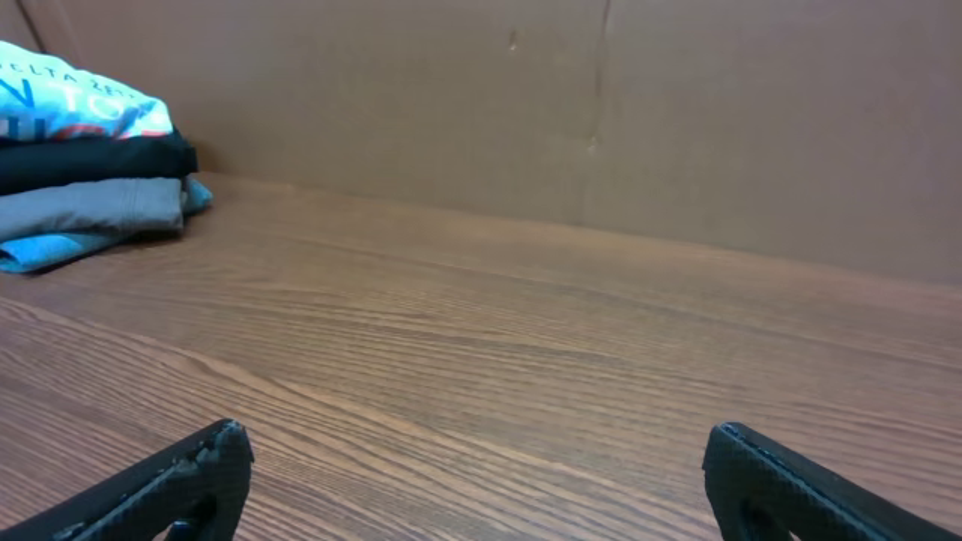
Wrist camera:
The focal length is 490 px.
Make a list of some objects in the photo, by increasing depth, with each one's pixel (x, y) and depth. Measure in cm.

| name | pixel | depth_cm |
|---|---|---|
| folded blue shirt | [35, 253] | 50.0 |
| folded black shirt | [23, 167] | 51.7 |
| folded blue shirt | [42, 96] | 51.9 |
| folded gray shirt | [110, 205] | 53.4 |

